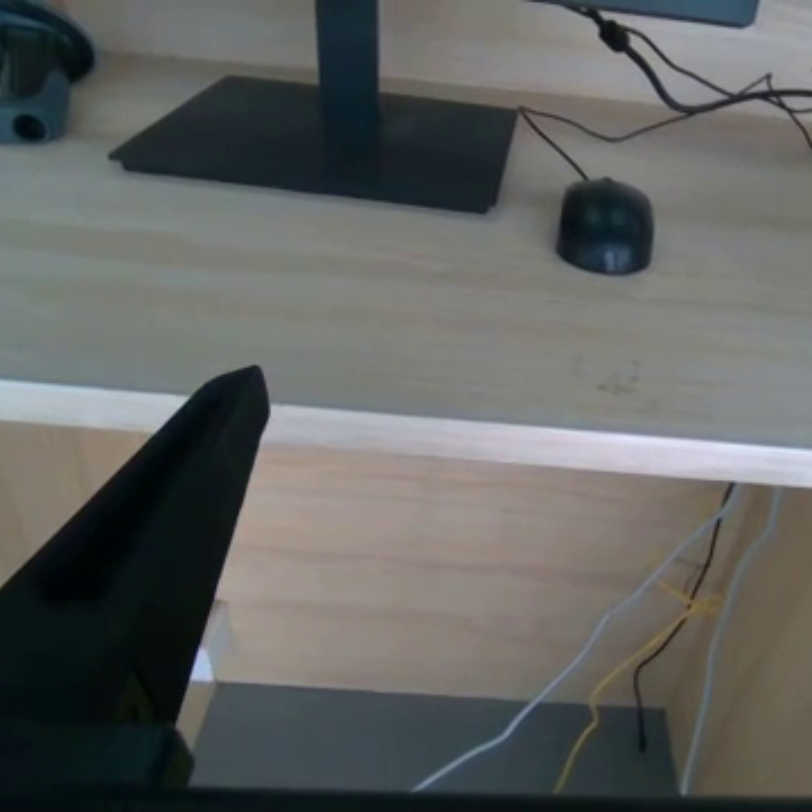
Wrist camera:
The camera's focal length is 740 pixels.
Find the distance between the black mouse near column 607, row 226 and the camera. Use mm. 391
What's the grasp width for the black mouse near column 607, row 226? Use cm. 5
